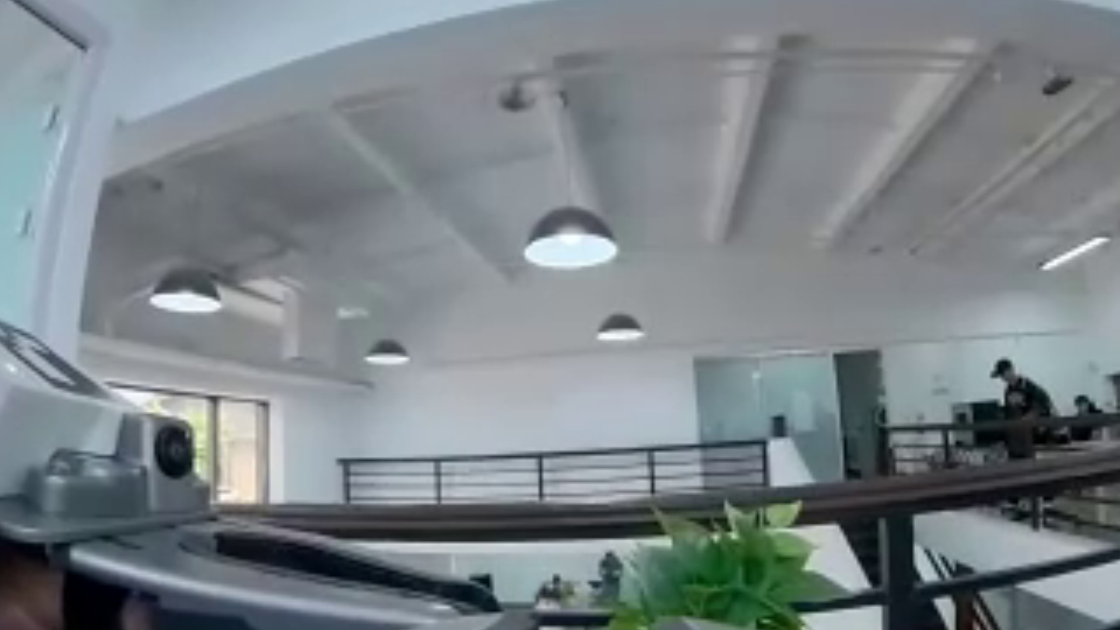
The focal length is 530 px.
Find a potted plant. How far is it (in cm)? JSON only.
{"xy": [743, 575], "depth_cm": 51.0}
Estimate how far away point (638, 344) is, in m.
6.140
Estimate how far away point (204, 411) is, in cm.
546.7
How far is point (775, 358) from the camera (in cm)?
591.1
